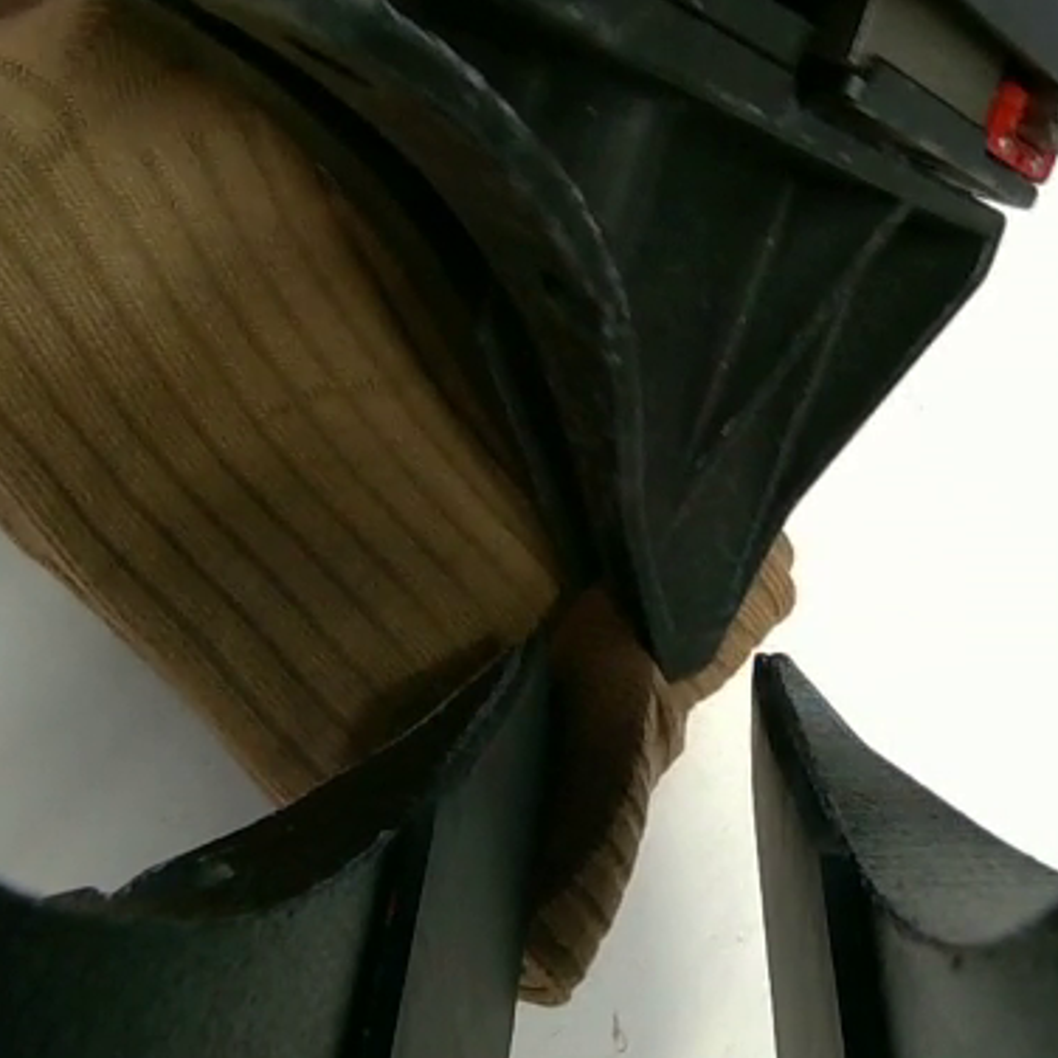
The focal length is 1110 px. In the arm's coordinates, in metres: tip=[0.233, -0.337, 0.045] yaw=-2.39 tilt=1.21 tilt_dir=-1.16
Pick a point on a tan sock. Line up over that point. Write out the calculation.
Tan sock: at (71, 263)
Going straight down, the gripper lands at: (584, 680)
Error right in the image ≈ -0.070 m
Error up in the image ≈ 0.046 m
Image right, in the arm's axes = (cos(yaw), sin(yaw)) = (cos(-2.39), sin(-2.39)) = (-0.731, -0.683)
Image up, in the arm's axes = (-sin(yaw), cos(yaw)) = (0.683, -0.731)
Move = error right · image right + error up · image up = -0.070 · (-0.731, -0.683) + 0.046 · (0.683, -0.731) = (0.083, 0.014) m
New position = tip + move = (0.233, -0.337) + (0.083, 0.014) = (0.316, -0.323) m
Length of the move = √(0.083² + 0.014²) = 0.084 m
Already lined up (within 0.02 m)? 0.084 ≥ 0.02, so no
